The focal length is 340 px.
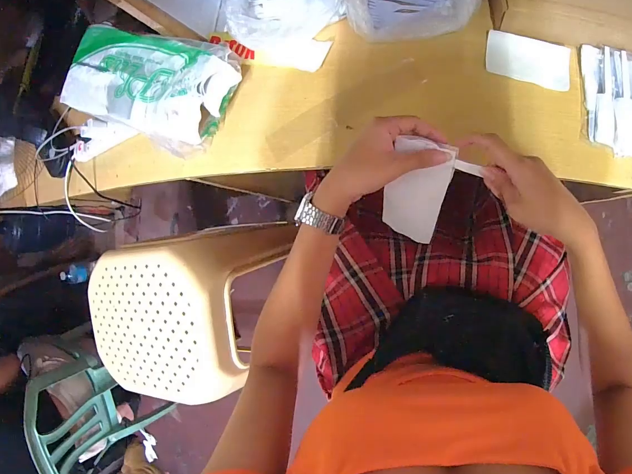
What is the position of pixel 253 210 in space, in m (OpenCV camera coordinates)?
(-0.204, -0.085, 1.104)

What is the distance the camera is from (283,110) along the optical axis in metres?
0.485

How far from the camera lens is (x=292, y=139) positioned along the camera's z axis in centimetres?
48.3

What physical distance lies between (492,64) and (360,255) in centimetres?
33.6

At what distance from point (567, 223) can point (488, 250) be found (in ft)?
0.624

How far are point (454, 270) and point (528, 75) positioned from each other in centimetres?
30.1

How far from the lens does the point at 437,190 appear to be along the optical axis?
349 mm

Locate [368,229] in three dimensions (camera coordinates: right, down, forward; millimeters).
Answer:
(80, -12, 527)

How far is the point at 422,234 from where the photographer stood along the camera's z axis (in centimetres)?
38.9

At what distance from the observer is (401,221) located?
0.392 metres

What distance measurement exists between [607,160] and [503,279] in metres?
0.238

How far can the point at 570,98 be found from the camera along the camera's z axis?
360 millimetres

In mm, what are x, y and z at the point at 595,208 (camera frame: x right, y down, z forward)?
(859, -113, 809)

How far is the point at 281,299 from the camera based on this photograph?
0.347 m

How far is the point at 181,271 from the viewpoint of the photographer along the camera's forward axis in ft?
1.636

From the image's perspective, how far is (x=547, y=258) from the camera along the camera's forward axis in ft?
1.333
